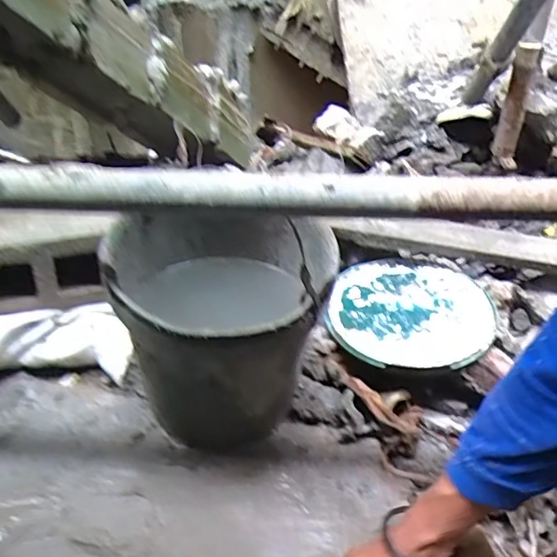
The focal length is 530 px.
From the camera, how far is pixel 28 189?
57.5cm

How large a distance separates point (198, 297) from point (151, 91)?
23.78 inches

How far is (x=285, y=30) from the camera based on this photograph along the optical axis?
1.557 meters

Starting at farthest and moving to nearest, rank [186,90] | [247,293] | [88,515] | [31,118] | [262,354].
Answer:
[31,118], [186,90], [247,293], [88,515], [262,354]

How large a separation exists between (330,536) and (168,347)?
356 mm

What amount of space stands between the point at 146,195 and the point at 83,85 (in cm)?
71.7

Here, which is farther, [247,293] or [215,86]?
[215,86]

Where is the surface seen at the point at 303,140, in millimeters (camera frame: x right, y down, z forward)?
(67, -364, 1392)

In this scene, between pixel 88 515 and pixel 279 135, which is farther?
pixel 279 135

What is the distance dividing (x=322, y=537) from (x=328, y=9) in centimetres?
135.0

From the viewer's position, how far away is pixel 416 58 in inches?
54.59

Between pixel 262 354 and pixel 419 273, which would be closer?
pixel 262 354

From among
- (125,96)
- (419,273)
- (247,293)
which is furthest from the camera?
(125,96)

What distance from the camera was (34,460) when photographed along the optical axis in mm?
785

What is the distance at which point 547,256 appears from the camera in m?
0.999

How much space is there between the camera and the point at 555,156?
3.752 feet

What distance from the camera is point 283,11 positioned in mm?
1537

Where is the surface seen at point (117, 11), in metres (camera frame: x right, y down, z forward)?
(-0.379, -0.628, 1.245)

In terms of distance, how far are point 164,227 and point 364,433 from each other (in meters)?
0.454

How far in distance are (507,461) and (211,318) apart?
561 millimetres

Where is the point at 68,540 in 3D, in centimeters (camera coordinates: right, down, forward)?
(-27.9, 34.7, 70.3)

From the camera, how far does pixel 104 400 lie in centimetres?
88.9

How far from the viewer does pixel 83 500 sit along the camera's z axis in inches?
29.41
